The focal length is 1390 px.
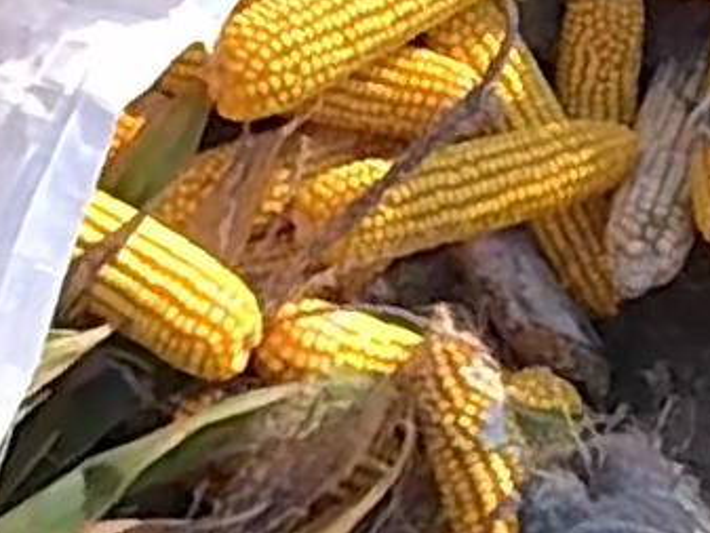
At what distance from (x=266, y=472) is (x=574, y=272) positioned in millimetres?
226

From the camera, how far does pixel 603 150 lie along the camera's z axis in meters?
0.716

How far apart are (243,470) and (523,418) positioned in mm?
135

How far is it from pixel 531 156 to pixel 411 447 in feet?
0.527

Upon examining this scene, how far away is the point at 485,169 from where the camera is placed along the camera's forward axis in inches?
27.63

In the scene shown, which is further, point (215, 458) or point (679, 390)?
point (679, 390)

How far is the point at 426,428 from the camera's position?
26.06 inches

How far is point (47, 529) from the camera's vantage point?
643 mm

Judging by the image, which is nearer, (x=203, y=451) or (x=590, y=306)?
(x=203, y=451)

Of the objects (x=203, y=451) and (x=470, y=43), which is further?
(x=470, y=43)

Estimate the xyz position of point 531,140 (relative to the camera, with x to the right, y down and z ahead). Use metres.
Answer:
(0.092, -0.065, 0.715)

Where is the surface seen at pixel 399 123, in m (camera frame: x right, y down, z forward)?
(0.023, -0.074, 0.720)

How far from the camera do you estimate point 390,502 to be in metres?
0.669

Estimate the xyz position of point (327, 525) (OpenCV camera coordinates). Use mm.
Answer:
(-12, 120, 669)

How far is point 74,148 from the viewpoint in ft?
1.985

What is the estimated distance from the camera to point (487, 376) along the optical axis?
2.168 feet

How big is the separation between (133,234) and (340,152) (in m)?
0.135

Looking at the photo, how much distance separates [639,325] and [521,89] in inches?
6.28

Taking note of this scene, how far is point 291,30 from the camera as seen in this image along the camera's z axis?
663mm

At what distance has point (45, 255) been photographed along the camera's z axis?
23.80 inches

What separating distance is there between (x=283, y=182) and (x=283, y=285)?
55 millimetres
